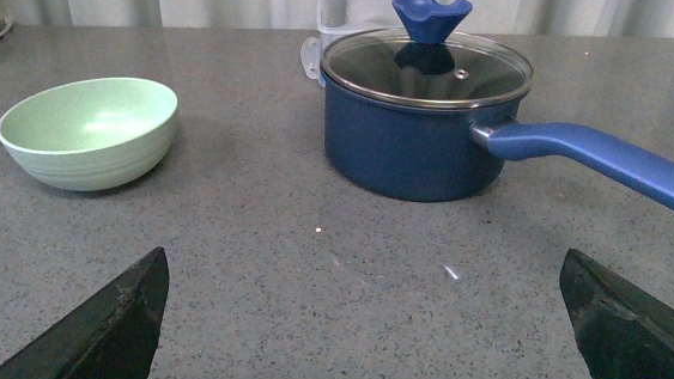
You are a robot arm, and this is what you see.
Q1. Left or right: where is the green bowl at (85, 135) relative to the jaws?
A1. left

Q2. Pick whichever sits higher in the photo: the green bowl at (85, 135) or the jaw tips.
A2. the green bowl at (85, 135)

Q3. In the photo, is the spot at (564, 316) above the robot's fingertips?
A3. no

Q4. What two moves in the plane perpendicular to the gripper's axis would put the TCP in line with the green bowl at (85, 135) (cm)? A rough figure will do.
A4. 22 centimeters to the left and 13 centimeters down

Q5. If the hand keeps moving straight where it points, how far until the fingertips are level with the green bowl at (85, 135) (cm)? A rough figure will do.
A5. 31 centimeters

